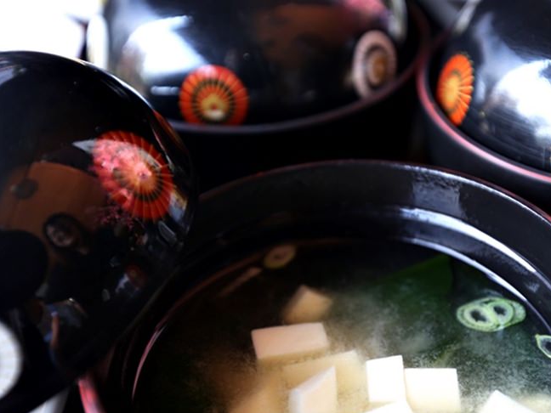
**Question:** What's the straight distance from the spot at (332, 269) over to the white tofu cube seen at (337, 360)? No need to be exact.
**Answer:** 3 cm

**Question:** What's the straight distance from the spot at (196, 276) over to the spot at (144, 205)? No need to be exact.
**Answer:** 6 cm

**Question:** Find the distance between the white tofu cube seen at (337, 360) and the camera. No need to be exact.
**Answer:** 28 cm

**Question:** Compute the depth of the spot at (196, 276) in camera coordinates. No need to be exact.
**Answer:** 31 cm

**Question:** For this photo, is the spot at (332, 269) or the spot at (144, 205) closer to the camera?
**Answer:** the spot at (144, 205)

**Question:** Work out how far the spot at (406, 70) is from the camera's viewpoint. No need to be exact.
**Answer:** 34 cm

